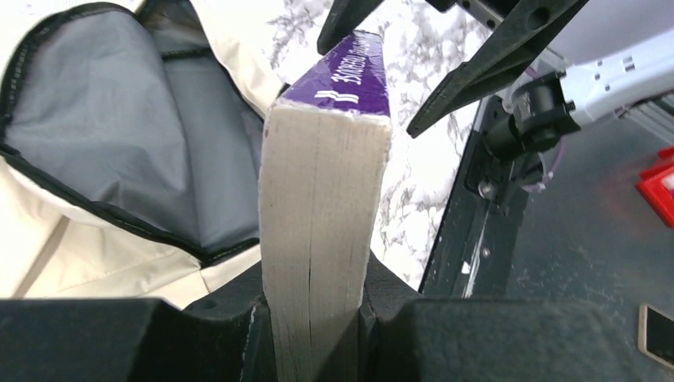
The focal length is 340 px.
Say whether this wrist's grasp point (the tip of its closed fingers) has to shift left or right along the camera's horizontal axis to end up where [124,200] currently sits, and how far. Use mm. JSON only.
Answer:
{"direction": "left", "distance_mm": 177}

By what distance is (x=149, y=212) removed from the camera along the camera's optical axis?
30.8cm

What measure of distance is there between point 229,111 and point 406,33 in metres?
0.347

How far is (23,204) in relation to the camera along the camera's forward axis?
287mm

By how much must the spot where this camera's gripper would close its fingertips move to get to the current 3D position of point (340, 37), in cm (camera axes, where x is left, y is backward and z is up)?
(-0.7, -5.7, 11.4)

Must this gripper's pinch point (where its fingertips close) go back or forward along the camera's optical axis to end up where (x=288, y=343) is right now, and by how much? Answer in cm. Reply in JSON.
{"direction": "back", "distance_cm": 7.0}

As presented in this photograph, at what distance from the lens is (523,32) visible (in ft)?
0.520

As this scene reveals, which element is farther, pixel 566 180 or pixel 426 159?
pixel 566 180

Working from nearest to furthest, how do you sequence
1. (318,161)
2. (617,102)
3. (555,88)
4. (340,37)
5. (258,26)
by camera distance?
(318,161) → (340,37) → (617,102) → (555,88) → (258,26)

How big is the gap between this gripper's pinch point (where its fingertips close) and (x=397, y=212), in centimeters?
34.3

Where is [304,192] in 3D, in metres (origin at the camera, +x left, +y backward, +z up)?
(0.007, -0.063, 0.000)

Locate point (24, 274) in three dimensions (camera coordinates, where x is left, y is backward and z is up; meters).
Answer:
(0.263, -0.283, -0.066)

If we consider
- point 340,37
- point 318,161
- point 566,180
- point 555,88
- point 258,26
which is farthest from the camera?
point 566,180

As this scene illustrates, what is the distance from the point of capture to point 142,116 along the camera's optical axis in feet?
1.138

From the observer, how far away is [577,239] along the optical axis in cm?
56.7

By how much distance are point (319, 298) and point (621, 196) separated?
770 millimetres

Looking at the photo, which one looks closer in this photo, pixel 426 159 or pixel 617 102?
pixel 617 102

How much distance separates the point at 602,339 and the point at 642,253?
2.537 feet

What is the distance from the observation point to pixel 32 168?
0.882 feet

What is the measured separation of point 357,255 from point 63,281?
0.353 meters

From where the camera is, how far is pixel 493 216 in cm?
52.7

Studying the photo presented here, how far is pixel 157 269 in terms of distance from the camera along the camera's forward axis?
0.336 m

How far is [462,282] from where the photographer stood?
18.74 inches

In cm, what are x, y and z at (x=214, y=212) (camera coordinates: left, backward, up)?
(13.9, -38.2, -1.9)

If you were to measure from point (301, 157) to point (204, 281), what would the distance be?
33.0 centimetres

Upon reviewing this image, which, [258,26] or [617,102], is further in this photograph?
[258,26]
